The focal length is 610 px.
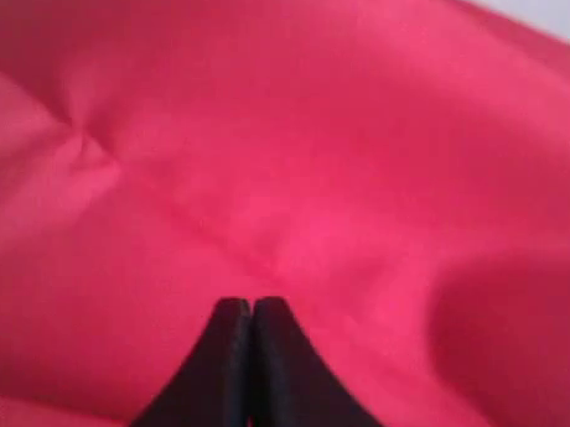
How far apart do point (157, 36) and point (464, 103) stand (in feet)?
0.419

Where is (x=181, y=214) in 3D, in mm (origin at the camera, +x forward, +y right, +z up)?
(225, -38, 0)

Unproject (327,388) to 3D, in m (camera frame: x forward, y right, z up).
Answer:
(0.086, 0.006, -0.024)

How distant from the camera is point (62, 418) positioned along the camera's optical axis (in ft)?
0.657

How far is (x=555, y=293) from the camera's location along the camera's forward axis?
217 mm

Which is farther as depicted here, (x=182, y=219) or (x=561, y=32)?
(x=561, y=32)

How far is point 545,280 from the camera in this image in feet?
0.718

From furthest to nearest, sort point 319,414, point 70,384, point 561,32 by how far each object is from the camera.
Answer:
point 561,32 → point 70,384 → point 319,414

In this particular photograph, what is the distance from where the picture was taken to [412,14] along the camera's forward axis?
261 millimetres

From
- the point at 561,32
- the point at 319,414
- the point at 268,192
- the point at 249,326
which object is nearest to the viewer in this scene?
the point at 319,414

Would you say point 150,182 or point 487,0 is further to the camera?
point 487,0

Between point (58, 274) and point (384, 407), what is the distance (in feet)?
0.392

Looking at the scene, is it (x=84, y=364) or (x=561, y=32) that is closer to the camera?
(x=84, y=364)

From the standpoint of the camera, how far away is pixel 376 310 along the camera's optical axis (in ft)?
0.704

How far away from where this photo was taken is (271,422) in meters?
0.080

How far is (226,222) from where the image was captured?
0.224 metres

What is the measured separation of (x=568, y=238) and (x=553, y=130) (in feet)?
0.140

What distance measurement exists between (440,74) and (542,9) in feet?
0.205

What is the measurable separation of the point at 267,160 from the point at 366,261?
53 mm

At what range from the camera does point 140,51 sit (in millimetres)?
249

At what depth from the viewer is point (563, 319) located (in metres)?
0.212

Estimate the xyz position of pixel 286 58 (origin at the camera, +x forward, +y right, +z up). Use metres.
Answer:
(0.249, 0.001, 0.064)

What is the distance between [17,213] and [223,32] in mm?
110
